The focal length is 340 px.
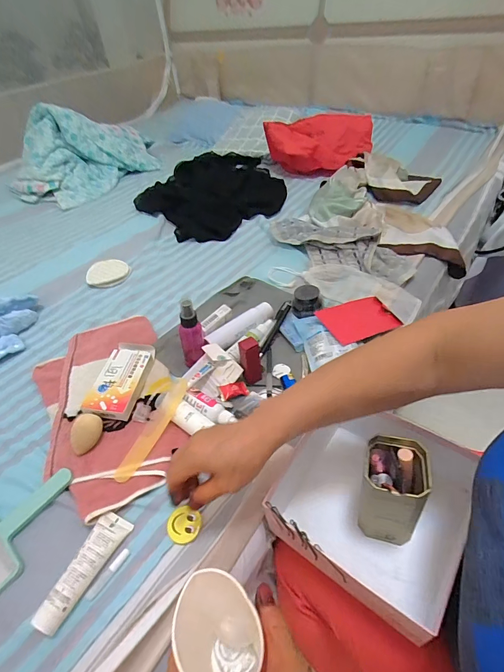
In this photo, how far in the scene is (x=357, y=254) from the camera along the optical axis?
0.789 meters

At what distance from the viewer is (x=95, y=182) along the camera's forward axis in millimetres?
1265

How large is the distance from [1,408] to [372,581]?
0.614 m

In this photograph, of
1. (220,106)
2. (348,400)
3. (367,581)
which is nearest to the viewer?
(348,400)

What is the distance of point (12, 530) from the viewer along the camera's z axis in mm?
436

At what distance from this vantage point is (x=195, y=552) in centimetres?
42.2

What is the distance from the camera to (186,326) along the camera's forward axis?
1.819 feet

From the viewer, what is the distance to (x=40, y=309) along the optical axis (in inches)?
30.29

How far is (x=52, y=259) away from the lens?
36.78 inches

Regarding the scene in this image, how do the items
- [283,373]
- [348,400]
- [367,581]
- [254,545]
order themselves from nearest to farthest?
[348,400], [367,581], [254,545], [283,373]

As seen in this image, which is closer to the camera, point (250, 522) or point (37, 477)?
point (250, 522)

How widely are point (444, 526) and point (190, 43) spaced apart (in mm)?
2403

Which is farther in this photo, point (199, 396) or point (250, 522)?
point (199, 396)

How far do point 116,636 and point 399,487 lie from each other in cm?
34.2

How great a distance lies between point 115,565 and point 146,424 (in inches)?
7.02

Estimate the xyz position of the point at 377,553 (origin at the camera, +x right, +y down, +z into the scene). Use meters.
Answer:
(0.156, 0.271, 0.426)

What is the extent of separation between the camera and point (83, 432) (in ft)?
1.581

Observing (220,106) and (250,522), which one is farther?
(220,106)

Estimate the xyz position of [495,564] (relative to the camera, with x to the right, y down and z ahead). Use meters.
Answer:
(0.173, 0.162, 0.243)

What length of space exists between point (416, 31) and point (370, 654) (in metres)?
1.772

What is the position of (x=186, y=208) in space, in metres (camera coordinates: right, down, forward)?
(-0.196, -0.381, 1.021)

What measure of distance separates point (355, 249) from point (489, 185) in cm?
58.7

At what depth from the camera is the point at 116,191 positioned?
1.229 meters
